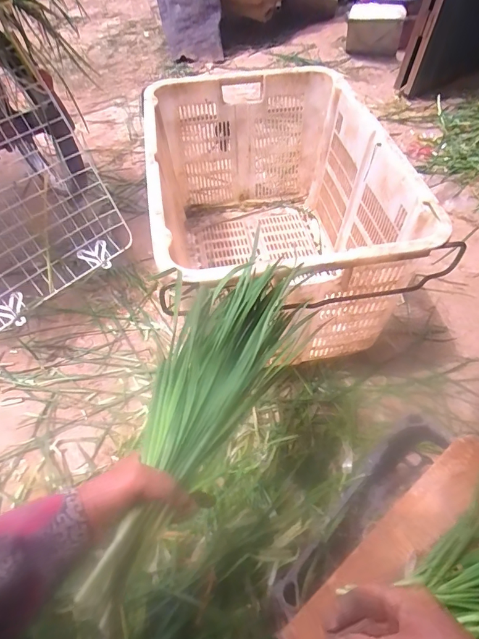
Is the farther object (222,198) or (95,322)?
(222,198)

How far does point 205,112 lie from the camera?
110.1 centimetres

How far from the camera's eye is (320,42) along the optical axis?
2.197 meters

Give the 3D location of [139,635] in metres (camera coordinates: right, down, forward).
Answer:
(-0.134, 0.422, 0.552)

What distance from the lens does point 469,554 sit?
0.452m

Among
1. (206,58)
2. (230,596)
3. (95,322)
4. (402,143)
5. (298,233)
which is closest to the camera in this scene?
(230,596)

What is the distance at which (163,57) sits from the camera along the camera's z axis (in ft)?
7.207

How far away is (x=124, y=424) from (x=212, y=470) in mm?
220

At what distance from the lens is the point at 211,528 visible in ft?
2.209

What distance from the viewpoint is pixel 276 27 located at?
2422mm

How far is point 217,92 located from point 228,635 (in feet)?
3.714

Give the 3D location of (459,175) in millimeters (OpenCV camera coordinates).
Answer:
(758, -494, 1420)

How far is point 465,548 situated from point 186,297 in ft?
1.611

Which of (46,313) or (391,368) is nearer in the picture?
(391,368)

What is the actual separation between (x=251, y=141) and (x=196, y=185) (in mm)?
207

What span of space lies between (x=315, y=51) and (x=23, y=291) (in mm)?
1986

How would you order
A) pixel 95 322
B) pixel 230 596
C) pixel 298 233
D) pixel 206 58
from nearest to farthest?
pixel 230 596 < pixel 95 322 < pixel 298 233 < pixel 206 58

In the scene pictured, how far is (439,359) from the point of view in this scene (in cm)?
98.2

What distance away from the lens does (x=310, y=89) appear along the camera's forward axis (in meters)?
1.099

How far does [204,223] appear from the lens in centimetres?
125.5

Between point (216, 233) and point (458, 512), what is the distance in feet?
3.115

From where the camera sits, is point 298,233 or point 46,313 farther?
point 298,233

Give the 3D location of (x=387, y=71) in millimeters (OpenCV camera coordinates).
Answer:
(710, -1187, 1979)
